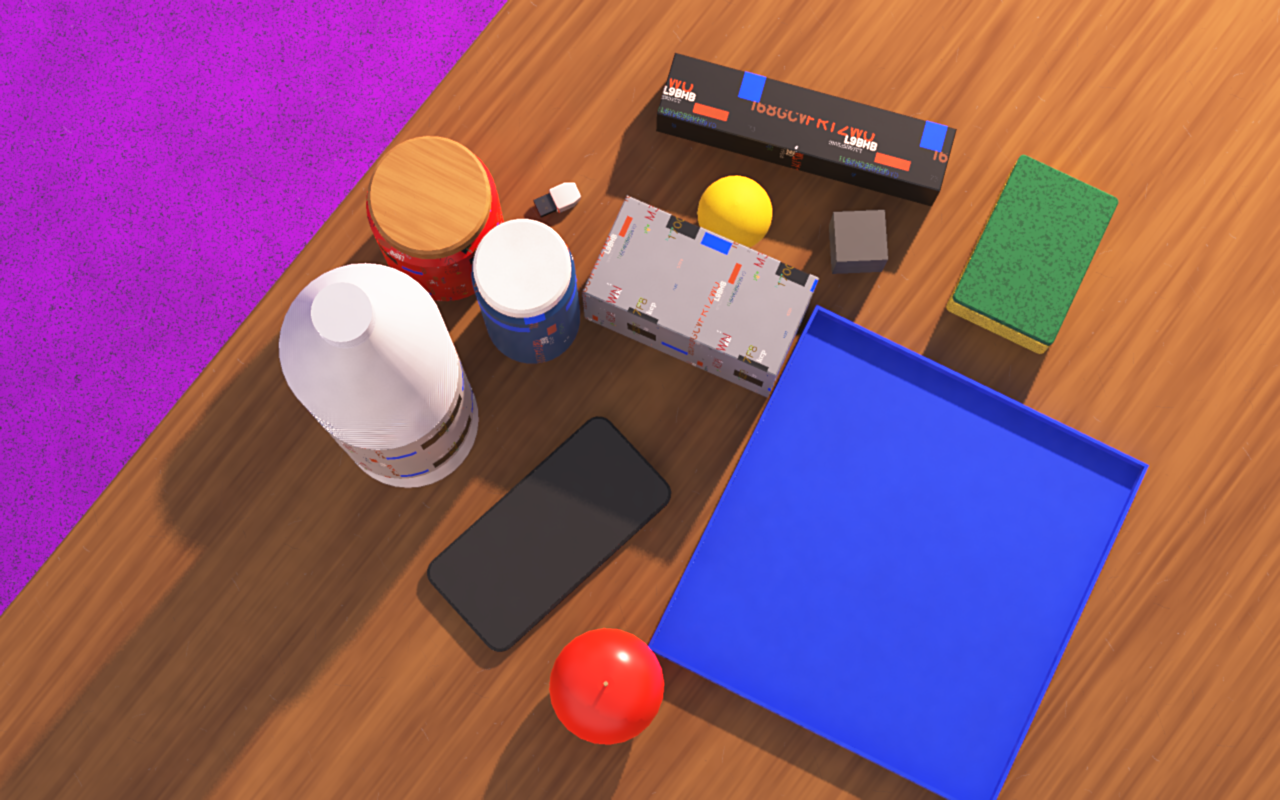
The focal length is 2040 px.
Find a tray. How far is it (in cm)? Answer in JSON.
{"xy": [899, 559], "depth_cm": 128.5}
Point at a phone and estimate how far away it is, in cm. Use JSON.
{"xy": [549, 533], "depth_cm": 128.2}
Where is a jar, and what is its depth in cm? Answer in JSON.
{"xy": [432, 213], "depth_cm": 120.7}
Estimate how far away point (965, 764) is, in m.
1.263
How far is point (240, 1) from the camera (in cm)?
205.8
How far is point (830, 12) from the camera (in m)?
1.353
